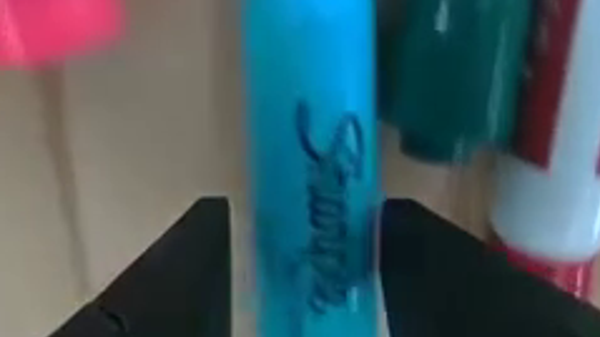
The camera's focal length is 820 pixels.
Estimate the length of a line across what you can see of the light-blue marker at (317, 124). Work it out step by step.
Actual size: about 1.5 cm
Edges: (251, 124), (374, 124)
Size in pixels = 374 - 251 = 123 px
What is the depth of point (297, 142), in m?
0.098
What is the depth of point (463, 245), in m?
0.088
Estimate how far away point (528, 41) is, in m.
0.103
